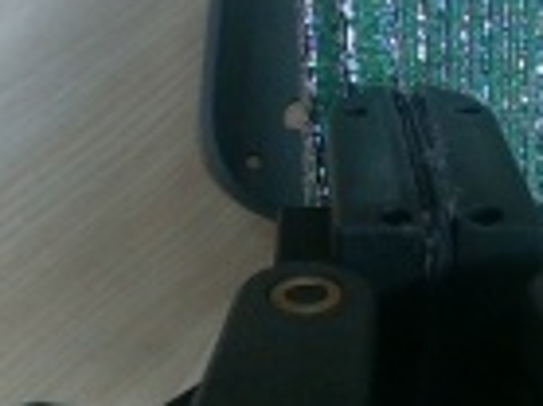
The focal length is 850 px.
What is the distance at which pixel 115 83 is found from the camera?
0.767ft

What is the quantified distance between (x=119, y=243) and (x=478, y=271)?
0.166 meters

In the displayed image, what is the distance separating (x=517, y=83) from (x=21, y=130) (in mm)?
135

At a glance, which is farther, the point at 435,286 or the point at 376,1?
the point at 376,1

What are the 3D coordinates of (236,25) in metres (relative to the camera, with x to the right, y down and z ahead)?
(-0.010, -0.050, 0.235)

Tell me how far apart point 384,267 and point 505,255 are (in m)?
0.012

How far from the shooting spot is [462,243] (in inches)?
3.17

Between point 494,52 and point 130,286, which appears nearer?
point 494,52

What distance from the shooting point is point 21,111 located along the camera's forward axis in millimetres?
232

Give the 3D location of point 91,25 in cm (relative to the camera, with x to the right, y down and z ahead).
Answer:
(-4.9, -4.9, 23.3)

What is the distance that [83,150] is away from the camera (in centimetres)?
23.4

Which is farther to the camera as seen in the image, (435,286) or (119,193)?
(119,193)

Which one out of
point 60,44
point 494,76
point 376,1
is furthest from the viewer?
point 60,44

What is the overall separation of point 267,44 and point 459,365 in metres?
0.165

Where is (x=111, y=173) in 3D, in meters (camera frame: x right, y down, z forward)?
(-0.043, -0.008, 0.235)

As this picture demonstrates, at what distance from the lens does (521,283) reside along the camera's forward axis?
0.081 meters

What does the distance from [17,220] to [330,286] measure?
173 millimetres

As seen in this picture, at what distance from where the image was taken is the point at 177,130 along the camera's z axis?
23.6 centimetres

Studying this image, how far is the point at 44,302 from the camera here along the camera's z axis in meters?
0.234

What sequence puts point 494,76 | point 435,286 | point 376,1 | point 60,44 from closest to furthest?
point 435,286, point 376,1, point 494,76, point 60,44

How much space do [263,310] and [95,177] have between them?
0.554 feet

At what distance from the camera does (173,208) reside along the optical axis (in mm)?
237

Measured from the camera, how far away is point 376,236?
8.1 centimetres
